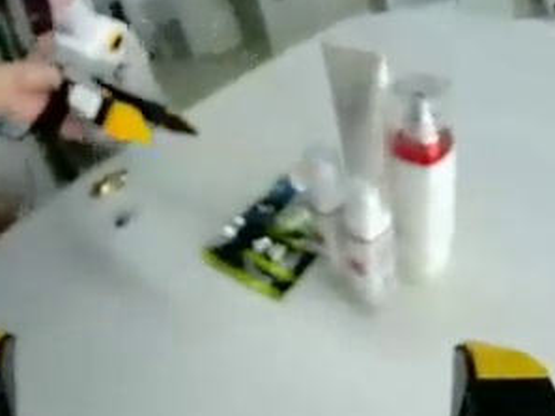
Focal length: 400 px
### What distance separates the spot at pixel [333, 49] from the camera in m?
Close to 0.269 m.

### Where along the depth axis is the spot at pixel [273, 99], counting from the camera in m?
The camera is 0.700 m from the spot at pixel [273, 99].

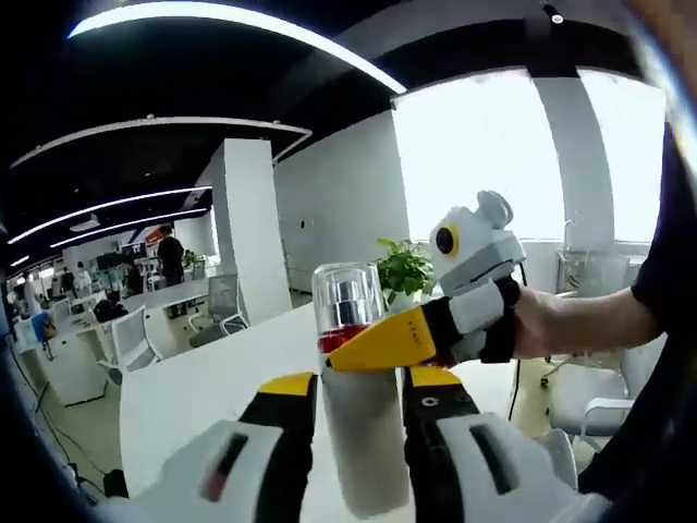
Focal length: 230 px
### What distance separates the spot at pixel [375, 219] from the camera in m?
Close to 2.847 m.

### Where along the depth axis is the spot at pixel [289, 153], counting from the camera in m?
The camera is 3.646 m from the spot at pixel [289, 153].

